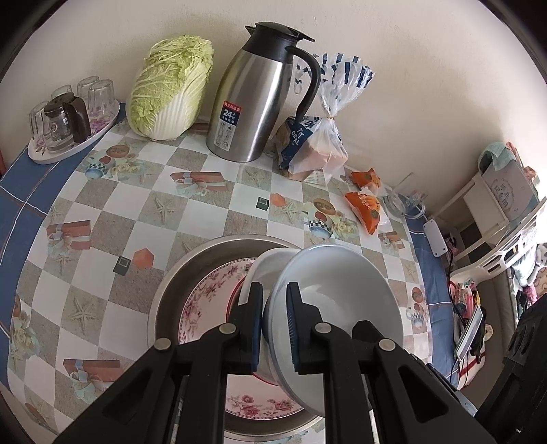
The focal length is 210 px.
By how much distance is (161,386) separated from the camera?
1.84 inches

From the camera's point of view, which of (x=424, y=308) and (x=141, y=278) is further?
(x=424, y=308)

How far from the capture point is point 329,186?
0.448 meters

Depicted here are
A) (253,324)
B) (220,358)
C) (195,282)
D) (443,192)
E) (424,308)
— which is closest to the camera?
(220,358)

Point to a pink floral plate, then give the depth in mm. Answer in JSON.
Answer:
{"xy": [212, 290], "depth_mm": 208}

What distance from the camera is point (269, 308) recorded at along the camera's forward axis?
103 millimetres

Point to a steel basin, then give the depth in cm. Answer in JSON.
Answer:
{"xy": [201, 260], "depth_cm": 20.7}

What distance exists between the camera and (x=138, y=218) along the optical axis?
0.254 metres

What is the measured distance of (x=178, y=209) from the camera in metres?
0.286

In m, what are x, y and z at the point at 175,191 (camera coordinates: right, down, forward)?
(-0.152, -0.067, 0.299)

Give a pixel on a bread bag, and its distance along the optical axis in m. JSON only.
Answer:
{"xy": [317, 147], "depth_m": 0.334}

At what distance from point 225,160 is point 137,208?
7.46 inches

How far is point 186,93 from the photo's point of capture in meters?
0.261

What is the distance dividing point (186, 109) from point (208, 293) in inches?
11.79

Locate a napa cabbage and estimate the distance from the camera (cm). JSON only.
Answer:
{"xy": [171, 89], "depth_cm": 23.7}

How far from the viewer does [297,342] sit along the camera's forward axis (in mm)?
75

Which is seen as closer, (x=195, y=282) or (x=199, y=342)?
(x=199, y=342)

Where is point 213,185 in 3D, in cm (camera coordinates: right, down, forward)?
(-9.9, -8.2, 33.3)

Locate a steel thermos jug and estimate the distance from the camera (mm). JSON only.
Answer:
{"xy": [253, 99], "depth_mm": 287}

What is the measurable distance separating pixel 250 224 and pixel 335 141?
219 millimetres

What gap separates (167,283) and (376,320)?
187mm

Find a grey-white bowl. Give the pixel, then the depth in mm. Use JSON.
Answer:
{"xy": [338, 290], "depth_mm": 157}

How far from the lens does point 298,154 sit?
35.0 cm
